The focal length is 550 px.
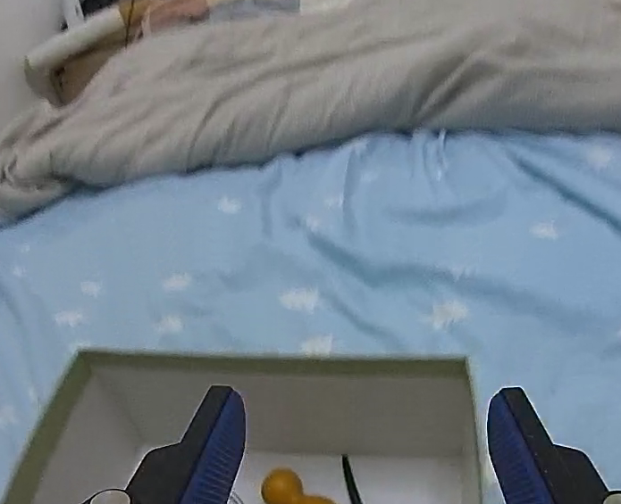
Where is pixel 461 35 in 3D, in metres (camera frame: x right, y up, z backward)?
(0.190, 0.281, -0.651)

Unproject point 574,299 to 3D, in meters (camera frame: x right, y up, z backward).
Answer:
(0.213, -0.038, -0.409)

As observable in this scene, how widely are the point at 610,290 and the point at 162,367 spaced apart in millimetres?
354

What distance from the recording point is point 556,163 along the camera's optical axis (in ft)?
1.852

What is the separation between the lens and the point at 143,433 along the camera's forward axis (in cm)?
37.8

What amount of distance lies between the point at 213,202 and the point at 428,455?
1.351 feet

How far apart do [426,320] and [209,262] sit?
234 millimetres

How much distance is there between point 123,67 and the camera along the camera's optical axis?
1.005 m

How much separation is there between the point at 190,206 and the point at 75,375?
0.354m

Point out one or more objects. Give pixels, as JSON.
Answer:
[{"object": "box", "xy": [476, 466]}]

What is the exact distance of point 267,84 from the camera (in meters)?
0.706

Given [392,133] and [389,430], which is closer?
[389,430]

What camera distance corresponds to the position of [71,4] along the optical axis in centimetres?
147.4

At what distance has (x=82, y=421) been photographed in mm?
323

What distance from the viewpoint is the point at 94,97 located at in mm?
843

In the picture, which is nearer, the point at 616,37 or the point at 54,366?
the point at 54,366

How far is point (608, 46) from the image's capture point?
28.31 inches

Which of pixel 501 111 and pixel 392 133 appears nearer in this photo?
pixel 501 111
